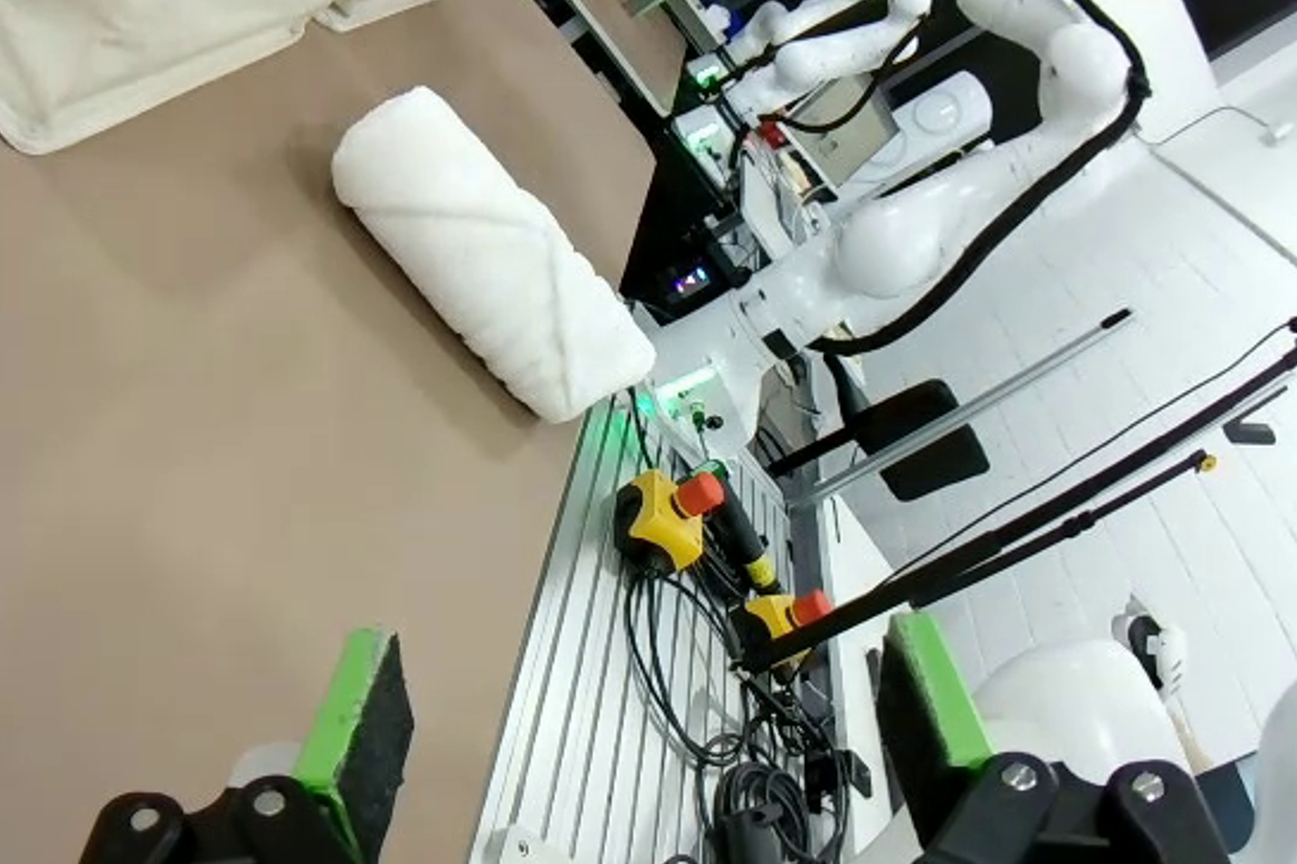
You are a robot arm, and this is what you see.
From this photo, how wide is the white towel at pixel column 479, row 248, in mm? Roughly 84 mm.
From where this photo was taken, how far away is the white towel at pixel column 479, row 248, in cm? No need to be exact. Roughly 46 cm.
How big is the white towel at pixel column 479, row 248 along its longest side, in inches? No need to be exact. Roughly 8 in.
